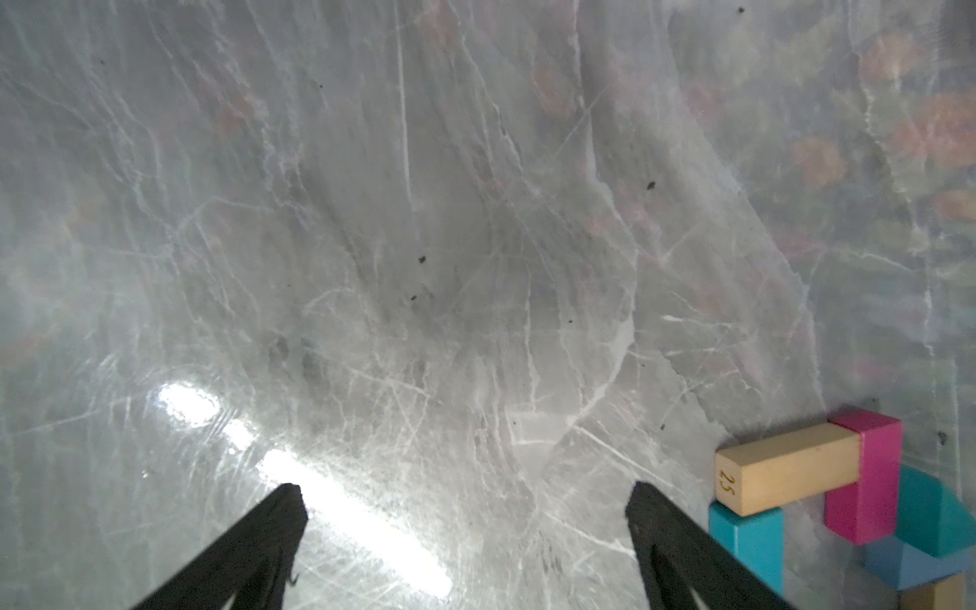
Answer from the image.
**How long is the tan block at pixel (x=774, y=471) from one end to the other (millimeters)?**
78

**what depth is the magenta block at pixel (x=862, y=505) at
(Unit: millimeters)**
178

